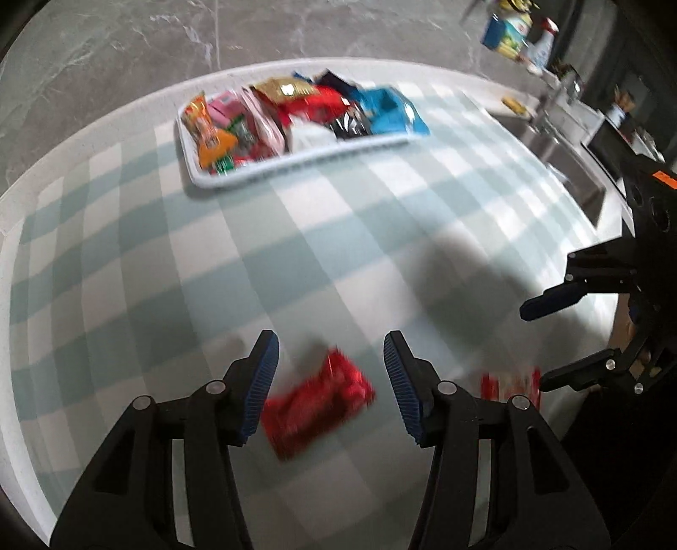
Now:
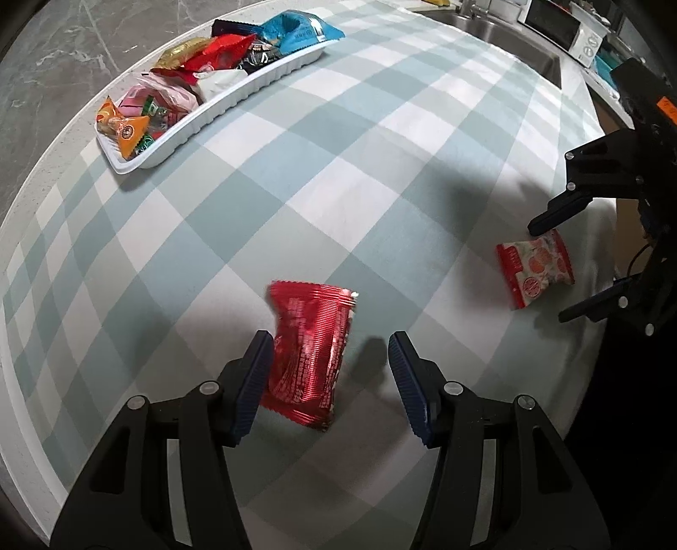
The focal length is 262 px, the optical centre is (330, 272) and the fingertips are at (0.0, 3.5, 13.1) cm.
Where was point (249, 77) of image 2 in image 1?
[336, 145]
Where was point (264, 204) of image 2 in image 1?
[315, 278]
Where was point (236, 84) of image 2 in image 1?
[323, 146]
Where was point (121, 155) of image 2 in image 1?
[198, 160]
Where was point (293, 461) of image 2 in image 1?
[266, 487]
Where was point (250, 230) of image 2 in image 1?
[296, 295]
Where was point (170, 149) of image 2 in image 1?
[244, 178]
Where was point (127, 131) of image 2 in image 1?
[212, 141]
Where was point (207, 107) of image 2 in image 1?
[292, 158]
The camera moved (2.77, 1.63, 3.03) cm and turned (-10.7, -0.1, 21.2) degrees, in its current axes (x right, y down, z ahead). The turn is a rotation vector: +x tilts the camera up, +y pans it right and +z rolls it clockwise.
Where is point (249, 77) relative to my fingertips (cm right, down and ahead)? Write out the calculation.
In image 1: (336, 145)
Lens distortion: too large to triangulate
Estimated depth ~ 18.1 cm
Right of the camera ~ -7.3 cm
Down from the camera ~ -17.8 cm
Offset = (right, down, depth) - fingertips = (-7.3, -17.8, 18.1) - (0.0, 3.5, 13.1) = (-7.3, -21.3, 5.0) cm
If I closed now, would that point be between the fingertips? no
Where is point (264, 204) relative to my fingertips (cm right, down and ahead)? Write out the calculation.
In image 1: (315, 278)
Lens distortion: too large to triangulate
Estimated depth ~ 16.6 cm
Right of the camera ~ -4.4 cm
Down from the camera ~ -4.5 cm
Offset = (right, down, depth) - fingertips = (-4.4, -4.5, 16.6) - (0.0, 3.5, 13.1) = (-4.4, -8.0, 3.5) cm
If I closed now, would that point be between the fingertips? no
